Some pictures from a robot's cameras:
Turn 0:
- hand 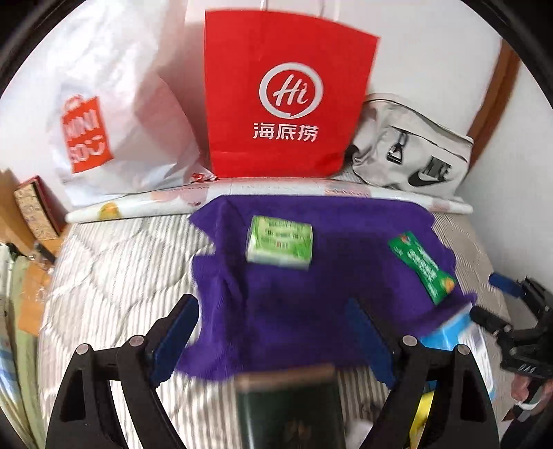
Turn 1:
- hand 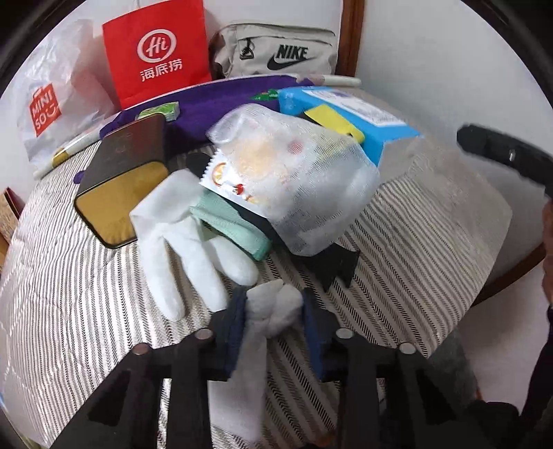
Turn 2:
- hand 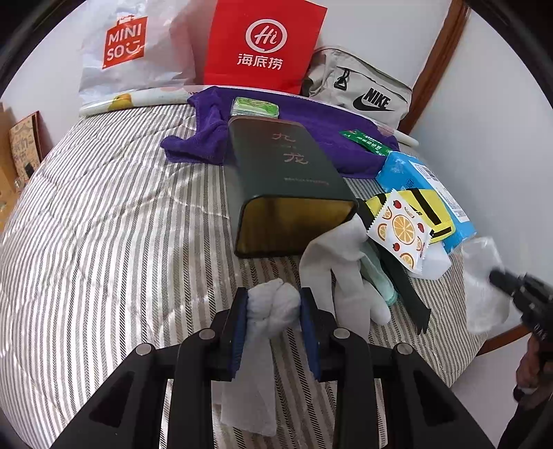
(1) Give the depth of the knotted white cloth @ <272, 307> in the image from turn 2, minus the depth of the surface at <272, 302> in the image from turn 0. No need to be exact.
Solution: -11 centimeters
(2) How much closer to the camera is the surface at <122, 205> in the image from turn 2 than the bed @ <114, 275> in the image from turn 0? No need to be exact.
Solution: 6 centimeters
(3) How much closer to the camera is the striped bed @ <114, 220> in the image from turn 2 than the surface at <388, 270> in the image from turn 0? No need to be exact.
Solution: 12 centimeters
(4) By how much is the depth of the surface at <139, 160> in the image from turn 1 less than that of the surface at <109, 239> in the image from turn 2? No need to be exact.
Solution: 2 centimeters
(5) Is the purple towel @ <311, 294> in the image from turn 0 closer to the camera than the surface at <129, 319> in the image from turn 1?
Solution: No
